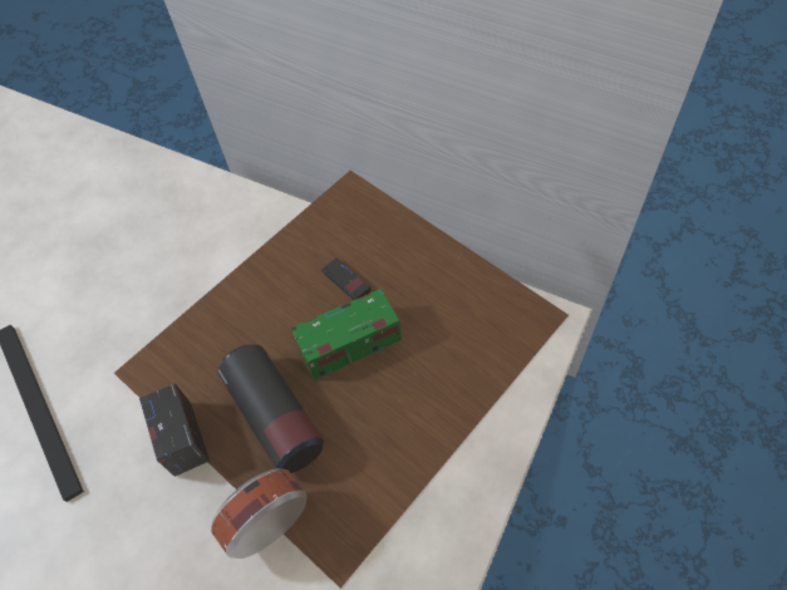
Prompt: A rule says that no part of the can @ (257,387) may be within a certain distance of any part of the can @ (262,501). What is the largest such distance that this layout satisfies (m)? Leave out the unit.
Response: 0.006

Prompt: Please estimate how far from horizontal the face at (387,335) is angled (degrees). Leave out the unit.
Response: 90

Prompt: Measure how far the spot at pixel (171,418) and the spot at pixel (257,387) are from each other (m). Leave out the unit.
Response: 0.087

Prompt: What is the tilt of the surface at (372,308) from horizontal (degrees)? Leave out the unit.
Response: 0

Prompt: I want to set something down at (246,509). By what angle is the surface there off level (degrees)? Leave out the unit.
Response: 8

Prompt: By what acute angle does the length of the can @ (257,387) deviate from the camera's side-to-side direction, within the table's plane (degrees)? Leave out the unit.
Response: 56

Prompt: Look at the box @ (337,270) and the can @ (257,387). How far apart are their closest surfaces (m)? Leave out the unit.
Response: 0.117

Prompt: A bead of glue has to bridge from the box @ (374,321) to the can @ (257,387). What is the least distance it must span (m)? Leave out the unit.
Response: 0.028

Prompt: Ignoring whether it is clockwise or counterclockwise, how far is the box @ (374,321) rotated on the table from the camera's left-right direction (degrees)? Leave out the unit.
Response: 26

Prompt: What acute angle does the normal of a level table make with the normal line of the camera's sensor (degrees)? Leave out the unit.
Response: 31

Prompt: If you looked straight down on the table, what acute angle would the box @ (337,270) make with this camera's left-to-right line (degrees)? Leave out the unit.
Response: 46

